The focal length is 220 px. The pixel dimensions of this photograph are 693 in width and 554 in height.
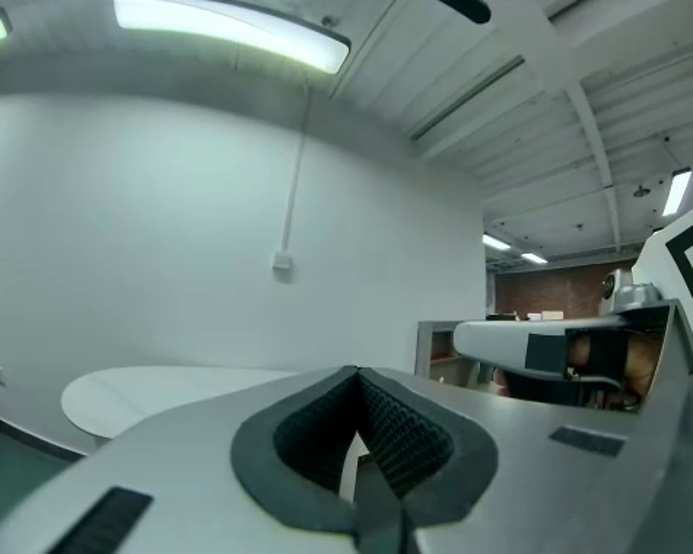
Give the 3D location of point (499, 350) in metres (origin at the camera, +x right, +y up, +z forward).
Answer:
(0.088, -0.044, 0.110)

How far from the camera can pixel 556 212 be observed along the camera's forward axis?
97.84 inches

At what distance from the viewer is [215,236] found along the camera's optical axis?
99.7 centimetres

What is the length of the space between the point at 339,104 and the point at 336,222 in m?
0.952

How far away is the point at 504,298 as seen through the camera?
5.445 meters

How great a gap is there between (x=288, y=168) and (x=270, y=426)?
4.407 ft

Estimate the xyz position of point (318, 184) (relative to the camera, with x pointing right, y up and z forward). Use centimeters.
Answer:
(-17.1, 56.1, 125.6)

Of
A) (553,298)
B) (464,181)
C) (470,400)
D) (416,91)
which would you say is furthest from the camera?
(553,298)

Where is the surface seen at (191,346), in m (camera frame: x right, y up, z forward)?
(-0.742, -0.343, 0.926)

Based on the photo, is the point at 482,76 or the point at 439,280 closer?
the point at 482,76

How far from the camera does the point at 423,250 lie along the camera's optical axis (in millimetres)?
1617

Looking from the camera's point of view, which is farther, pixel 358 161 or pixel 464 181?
pixel 464 181

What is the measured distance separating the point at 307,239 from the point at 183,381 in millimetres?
908

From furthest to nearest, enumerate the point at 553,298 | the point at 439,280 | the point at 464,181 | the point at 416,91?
the point at 553,298 > the point at 464,181 > the point at 439,280 > the point at 416,91

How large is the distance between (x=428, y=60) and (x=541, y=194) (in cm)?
234.6

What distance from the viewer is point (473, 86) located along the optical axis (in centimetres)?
103.6

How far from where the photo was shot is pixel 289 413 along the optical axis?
0.070 metres

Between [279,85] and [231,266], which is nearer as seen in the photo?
[231,266]

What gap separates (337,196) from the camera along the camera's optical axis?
4.302 ft

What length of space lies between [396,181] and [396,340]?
1158mm

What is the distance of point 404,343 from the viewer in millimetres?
1490

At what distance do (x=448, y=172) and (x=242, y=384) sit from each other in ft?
7.488

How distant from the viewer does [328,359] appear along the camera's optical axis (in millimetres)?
1235
